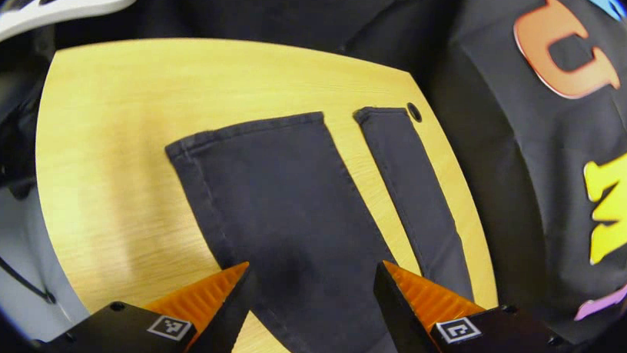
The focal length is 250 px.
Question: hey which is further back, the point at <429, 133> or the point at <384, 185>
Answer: The point at <429, 133> lies farther out.

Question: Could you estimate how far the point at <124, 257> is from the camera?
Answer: I'd estimate 4.6 in.

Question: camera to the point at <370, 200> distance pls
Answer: That's 10.9 in.

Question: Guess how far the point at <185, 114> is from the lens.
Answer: The camera is 7.0 in from the point at <185, 114>.

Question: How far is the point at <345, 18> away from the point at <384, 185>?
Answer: Estimated: 22.7 in.

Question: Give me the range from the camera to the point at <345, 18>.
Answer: It's about 21.8 in away.

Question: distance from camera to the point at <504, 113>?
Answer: 17.1 in.

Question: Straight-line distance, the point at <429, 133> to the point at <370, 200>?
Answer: Roughly 12.3 in in a straight line.

